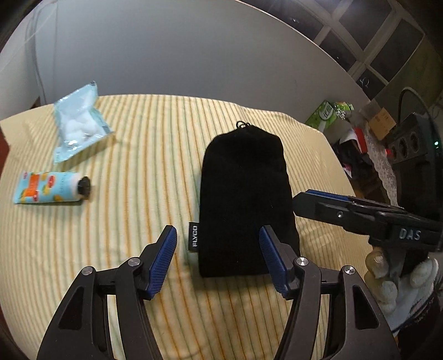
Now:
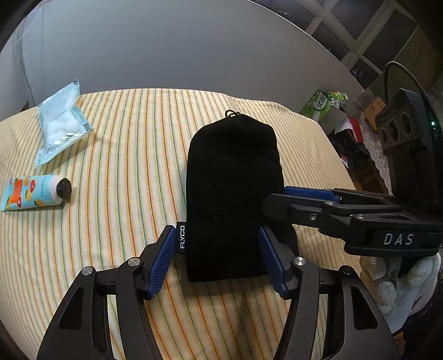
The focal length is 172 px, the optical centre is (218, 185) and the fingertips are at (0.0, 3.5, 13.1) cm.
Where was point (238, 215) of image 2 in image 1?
[248, 218]
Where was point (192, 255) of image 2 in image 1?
[203, 252]
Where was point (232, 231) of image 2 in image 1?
[242, 232]
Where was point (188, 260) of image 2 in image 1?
[200, 257]
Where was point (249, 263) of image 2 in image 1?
[255, 262]
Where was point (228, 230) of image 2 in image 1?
[238, 231]
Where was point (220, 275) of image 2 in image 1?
[228, 271]
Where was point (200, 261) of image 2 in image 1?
[212, 258]
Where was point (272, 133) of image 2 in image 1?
[279, 143]
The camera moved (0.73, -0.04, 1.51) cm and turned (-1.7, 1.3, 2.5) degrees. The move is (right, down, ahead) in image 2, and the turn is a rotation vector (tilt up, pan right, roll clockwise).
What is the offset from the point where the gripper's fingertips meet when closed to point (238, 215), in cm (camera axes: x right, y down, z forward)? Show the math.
Same point in image 1: (248, 218)
Lens distortion: small
Corrected for the turn = (248, 218) rotated by (1.7, -1.3, -2.5) degrees = (245, 211)
Shift in x = 245 - 238 = 7 px, too small to triangulate
Estimated depth ≈ 13.1 cm
Right of the camera = (x - centre x) * depth / focal length = (238 - 218) * 13.1 / 172 = 1.5 cm
Down from the camera = (y - centre y) * depth / focal length = (215 - 185) * 13.1 / 172 = 2.3 cm
From the fingertips = (right, down, depth) - fingertips = (1.5, 2.3, 13.1) - (0.0, 3.5, 13.1) = (1.5, -1.2, 0.0) cm
Is that point where the fingertips would close? maybe
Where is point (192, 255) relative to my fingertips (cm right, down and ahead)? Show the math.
Same point in image 1: (203, 252)
Lens distortion: too large to triangulate
Estimated depth ≈ 11.1 cm
Right of the camera ≈ -1.8 cm
Down from the camera ≈ 4.9 cm
From the fingertips = (right, down, depth) - fingertips = (-1.8, 4.9, 11.1) - (0.0, 3.5, 13.1) = (-1.8, 1.4, -2.0) cm
Is that point where the fingertips would close? yes
